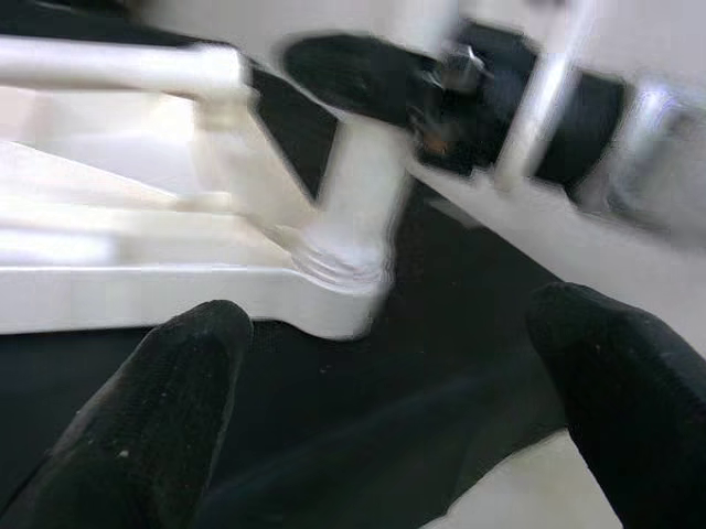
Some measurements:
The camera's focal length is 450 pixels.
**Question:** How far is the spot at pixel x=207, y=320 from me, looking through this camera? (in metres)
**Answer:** 0.081 metres

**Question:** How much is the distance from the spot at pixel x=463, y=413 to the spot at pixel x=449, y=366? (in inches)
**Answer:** 1.2 inches

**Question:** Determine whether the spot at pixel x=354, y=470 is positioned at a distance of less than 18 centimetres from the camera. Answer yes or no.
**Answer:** no

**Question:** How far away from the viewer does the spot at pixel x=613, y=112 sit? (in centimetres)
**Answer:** 14.4 centimetres

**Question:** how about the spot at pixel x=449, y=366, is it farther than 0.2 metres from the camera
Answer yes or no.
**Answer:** yes

